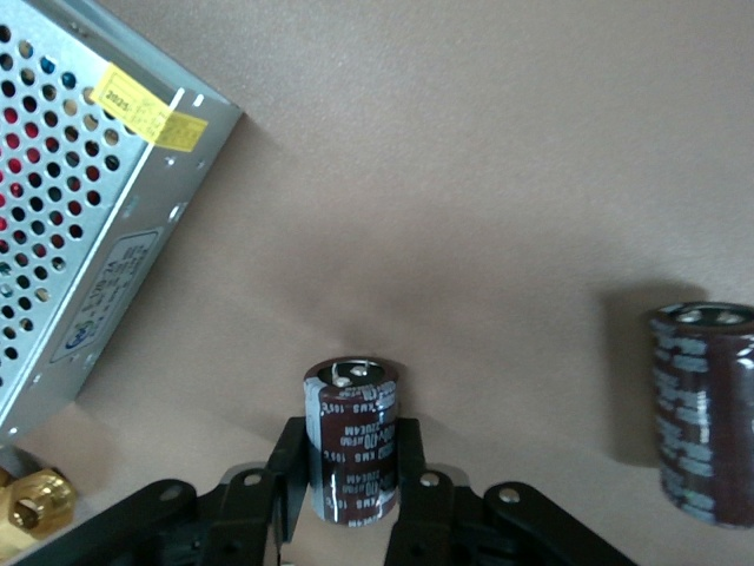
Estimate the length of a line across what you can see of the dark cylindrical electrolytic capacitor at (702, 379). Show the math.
Actual size ≈ 6.6 cm
Opposite edges: (702, 302), (702, 519)
Apparent size = 519 − 302 = 217 px
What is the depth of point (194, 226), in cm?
15.5
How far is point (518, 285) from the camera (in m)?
0.151
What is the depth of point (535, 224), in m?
0.146
